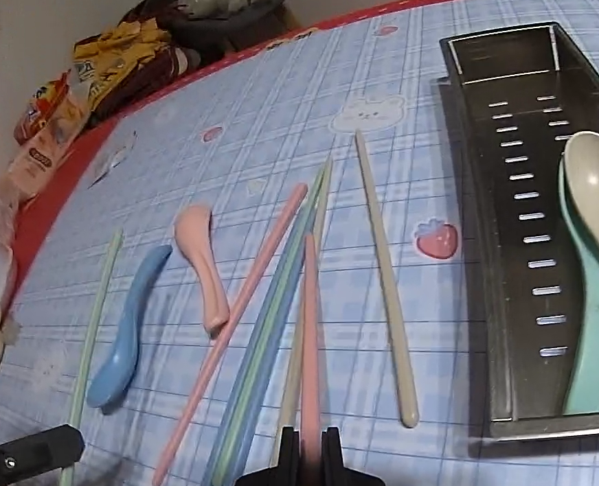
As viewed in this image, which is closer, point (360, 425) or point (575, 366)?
point (575, 366)

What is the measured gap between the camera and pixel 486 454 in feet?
0.487

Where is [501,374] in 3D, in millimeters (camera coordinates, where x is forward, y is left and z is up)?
(130, -71, -43)

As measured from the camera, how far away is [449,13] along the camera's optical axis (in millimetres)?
406

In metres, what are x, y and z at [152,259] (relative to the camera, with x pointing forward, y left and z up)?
(0.333, 0.120, -0.010)

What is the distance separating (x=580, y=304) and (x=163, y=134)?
51.9 centimetres

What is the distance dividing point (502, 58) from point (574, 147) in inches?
5.35

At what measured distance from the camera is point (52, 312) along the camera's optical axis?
1.362 feet

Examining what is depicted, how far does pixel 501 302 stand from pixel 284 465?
0.340 feet

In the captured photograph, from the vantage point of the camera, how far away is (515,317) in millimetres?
179

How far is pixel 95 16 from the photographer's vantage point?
1.050 metres

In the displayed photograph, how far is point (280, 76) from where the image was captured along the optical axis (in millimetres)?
474

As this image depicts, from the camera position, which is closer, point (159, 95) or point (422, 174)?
point (422, 174)

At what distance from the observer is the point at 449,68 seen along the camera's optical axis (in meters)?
0.260

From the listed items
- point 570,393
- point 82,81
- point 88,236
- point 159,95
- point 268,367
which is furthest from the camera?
point 82,81

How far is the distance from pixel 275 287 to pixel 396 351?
0.094m

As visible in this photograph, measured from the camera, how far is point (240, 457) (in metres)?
0.201

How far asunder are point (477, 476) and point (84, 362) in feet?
1.055

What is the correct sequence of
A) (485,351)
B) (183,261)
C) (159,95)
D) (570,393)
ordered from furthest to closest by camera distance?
(159,95)
(183,261)
(485,351)
(570,393)

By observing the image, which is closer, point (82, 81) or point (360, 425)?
point (360, 425)

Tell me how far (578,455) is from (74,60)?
1286mm

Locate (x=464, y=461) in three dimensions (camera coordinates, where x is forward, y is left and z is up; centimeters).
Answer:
(15.1, -7.1, -9.0)

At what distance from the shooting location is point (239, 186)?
0.361m
